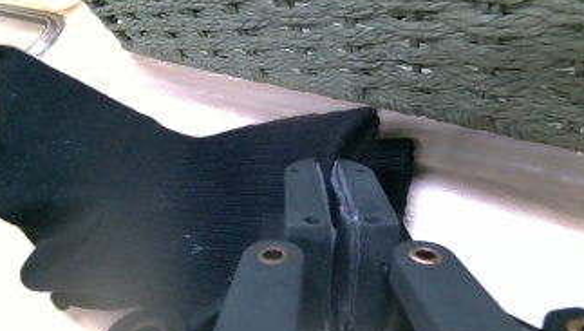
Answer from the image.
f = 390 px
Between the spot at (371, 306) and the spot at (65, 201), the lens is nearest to the spot at (371, 306).
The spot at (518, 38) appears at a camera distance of 10.2 cm.
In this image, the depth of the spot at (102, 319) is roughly 14.6 cm.
